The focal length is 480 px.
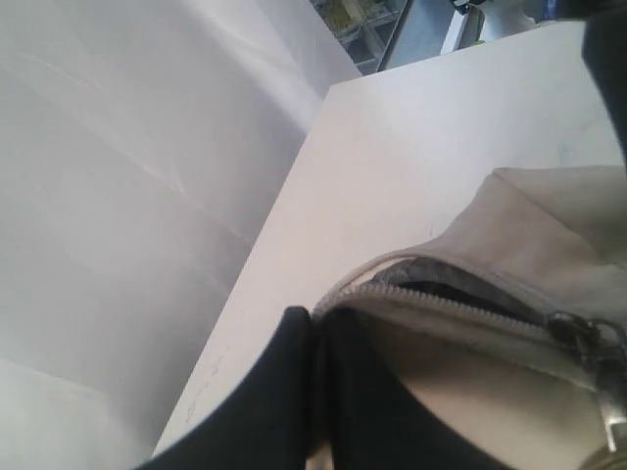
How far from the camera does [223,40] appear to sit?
26.68 inches

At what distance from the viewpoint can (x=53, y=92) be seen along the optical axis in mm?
498

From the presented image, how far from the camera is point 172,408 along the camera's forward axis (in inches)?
23.55

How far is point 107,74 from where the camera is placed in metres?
0.54

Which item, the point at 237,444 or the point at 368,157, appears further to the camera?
the point at 368,157

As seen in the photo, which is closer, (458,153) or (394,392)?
(394,392)

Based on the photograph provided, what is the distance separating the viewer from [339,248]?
532 millimetres

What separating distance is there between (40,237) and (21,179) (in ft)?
0.20

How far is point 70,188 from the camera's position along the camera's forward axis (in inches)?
20.05

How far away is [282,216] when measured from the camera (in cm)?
63.4

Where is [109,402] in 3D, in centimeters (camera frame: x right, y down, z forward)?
(-22.4, 20.9, 53.8)

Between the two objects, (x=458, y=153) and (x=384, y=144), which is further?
(x=384, y=144)

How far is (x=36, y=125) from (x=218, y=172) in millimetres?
235

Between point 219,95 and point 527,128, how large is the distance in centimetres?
40.1

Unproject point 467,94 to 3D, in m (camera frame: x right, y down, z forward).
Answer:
(0.178, -0.137, 0.556)

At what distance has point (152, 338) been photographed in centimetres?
57.9

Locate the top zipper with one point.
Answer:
(460, 308)

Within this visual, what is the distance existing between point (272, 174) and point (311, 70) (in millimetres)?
192
